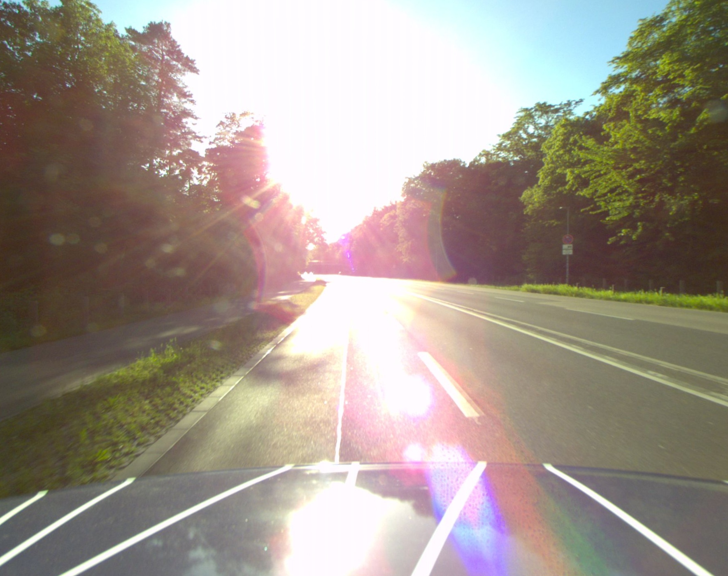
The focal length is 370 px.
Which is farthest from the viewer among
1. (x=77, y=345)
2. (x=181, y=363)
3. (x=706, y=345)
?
(x=77, y=345)

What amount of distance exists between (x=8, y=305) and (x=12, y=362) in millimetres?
3469

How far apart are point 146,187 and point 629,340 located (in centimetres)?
1697

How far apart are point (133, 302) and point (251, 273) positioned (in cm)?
2216

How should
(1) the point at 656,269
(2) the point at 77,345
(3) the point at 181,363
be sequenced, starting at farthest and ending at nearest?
(1) the point at 656,269 > (2) the point at 77,345 > (3) the point at 181,363

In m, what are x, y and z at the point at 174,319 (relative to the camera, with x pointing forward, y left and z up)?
(13.27, 6.77, -1.09)

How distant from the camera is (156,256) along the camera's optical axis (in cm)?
1605

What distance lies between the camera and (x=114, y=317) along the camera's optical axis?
12.0 metres

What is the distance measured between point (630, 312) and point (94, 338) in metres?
16.3

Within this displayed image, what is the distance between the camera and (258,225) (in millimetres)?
34357

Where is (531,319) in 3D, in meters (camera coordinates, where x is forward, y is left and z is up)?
(12.09, -5.31, -0.97)

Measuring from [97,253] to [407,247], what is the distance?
169 feet

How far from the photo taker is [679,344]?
7.90 meters

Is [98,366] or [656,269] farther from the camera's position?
[656,269]

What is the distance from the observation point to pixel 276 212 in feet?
114

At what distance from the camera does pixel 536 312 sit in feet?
44.7

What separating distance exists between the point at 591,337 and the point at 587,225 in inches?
670

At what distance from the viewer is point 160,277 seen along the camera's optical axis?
13975 millimetres

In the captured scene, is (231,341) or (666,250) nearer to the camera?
(231,341)

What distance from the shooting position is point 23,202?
10.9m

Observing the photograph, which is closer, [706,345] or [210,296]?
[706,345]

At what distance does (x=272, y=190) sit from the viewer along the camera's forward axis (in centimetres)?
3660

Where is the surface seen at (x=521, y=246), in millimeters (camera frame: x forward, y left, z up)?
(36672, -15259, 4055)
